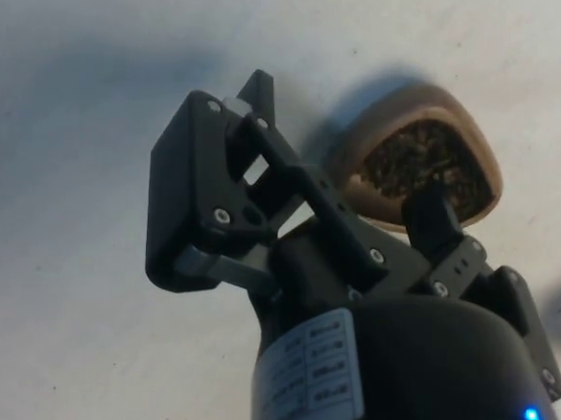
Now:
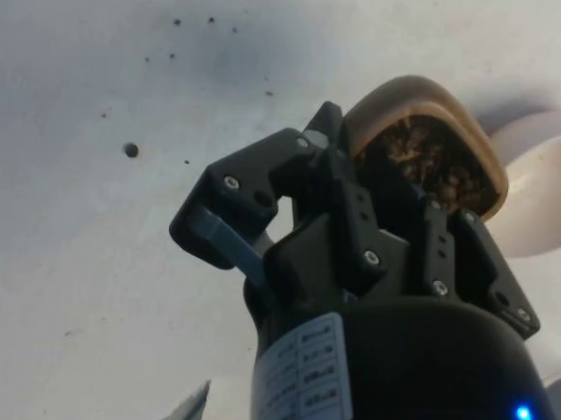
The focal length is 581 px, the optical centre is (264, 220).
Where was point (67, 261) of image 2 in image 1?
[145, 361]
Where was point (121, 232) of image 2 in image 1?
[210, 339]
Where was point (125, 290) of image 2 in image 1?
[197, 393]
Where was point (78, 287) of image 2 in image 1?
[149, 386]
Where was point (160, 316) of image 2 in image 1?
out of view
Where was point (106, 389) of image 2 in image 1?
out of view
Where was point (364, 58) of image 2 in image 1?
[524, 199]
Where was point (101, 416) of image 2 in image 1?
out of view
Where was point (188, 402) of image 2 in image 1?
out of view
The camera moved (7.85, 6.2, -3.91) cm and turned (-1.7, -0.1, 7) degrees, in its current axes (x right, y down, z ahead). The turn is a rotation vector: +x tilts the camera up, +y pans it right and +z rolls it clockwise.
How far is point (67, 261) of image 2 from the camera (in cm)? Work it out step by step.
Same point in image 1: (145, 361)
Lens distortion: small
With the camera's turn undone = (145, 361) rotated by (1.7, 0.1, -7) degrees = (164, 356)
Disparity in x = 164 - 67 = 97 px
Pixels from centre = 164 - 264 = -100 px
Depth = (focal length * move right - pixels from centre * move ahead) / disparity = (581 * 7.85 - (-100) * (-3.91)) / 97 = (4560.85 - 391) / 97 = 4169.85 / 97 = 43.0 cm
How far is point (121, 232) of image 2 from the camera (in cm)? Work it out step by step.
Same point in image 1: (210, 339)
Lens distortion: small
With the camera's turn undone = (210, 339) rotated by (1.7, 0.1, -7) degrees = (225, 327)
Disparity in x = 225 - 121 = 104 px
Pixels from centre = 225 - 264 = -39 px
Depth = (focal length * move right - pixels from centre * move ahead) / disparity = (581 * 7.85 - (-39) * (-3.91)) / 104 = (4560.85 - 152.49) / 104 = 4408.36 / 104 = 42.4 cm
